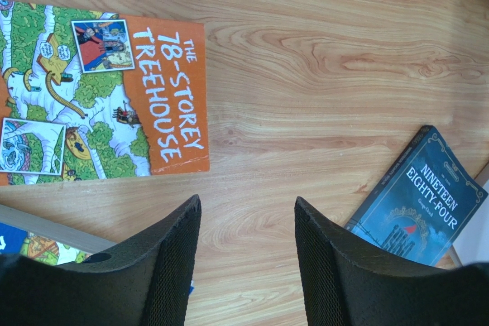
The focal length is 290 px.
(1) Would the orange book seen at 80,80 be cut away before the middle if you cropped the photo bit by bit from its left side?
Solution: yes
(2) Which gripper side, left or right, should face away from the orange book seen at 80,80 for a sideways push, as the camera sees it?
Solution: right
